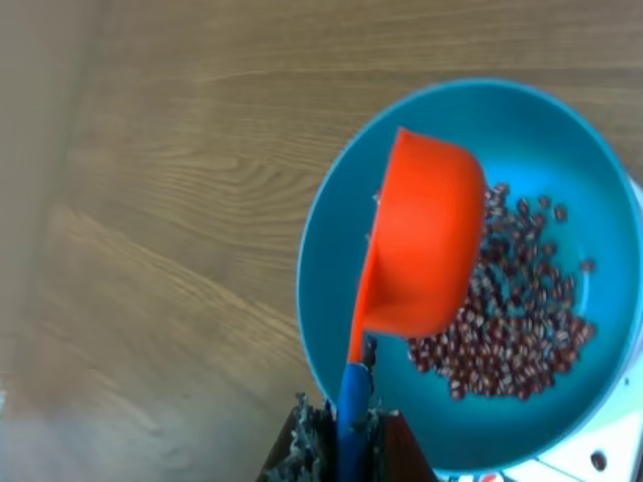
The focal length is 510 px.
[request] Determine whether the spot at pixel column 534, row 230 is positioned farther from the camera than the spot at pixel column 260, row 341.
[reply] nope
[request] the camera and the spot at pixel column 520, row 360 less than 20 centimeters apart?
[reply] nope
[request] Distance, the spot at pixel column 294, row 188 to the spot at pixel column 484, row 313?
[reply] 23.3 centimeters
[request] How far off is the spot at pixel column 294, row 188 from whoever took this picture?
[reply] 44.5 centimeters
